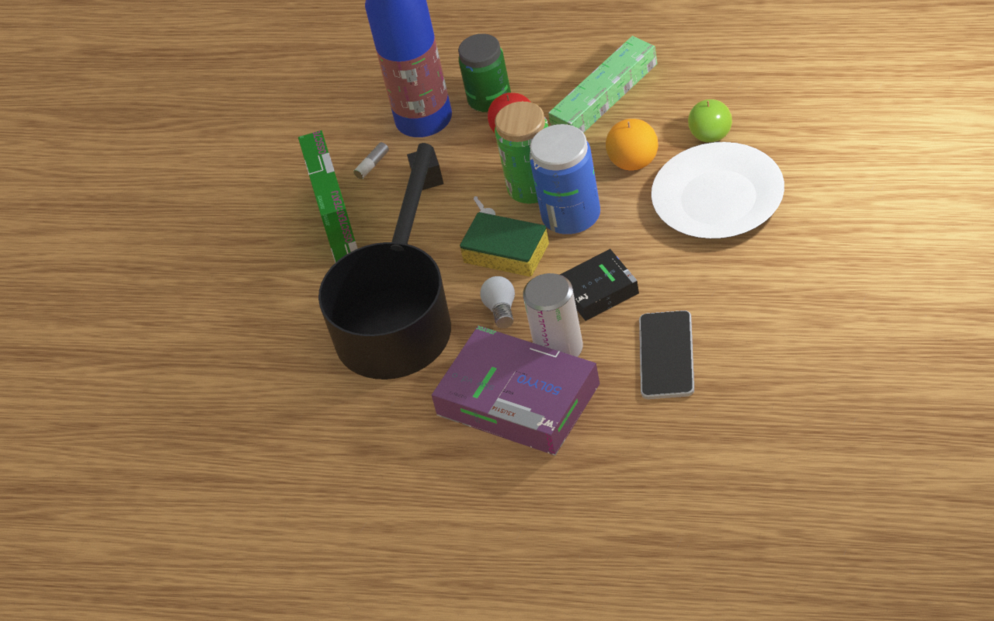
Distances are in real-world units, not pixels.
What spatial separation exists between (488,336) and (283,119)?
2.016 ft

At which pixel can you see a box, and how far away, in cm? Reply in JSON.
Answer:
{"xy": [328, 194], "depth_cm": 314.8}

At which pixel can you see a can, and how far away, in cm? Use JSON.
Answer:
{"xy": [553, 313], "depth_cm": 292.7}

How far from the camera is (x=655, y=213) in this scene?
3.169 meters

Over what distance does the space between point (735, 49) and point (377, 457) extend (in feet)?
2.908

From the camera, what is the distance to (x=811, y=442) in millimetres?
2864

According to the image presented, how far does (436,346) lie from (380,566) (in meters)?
0.348

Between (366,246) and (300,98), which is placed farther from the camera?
(300,98)

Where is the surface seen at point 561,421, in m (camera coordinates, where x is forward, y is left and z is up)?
(2.898, -0.084, -0.145)

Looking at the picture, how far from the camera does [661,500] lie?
9.317 feet

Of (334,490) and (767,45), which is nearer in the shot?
(334,490)

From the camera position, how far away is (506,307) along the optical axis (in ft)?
10.009

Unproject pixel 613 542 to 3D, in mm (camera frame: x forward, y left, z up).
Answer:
(2808, -146, -293)

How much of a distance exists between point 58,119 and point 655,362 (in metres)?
1.101

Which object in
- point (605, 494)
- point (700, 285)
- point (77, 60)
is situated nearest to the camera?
point (605, 494)

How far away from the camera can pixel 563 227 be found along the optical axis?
3.150 meters

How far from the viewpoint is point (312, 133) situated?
3234mm

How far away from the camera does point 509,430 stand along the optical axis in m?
2.921

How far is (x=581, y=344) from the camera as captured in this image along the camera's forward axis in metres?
3.010
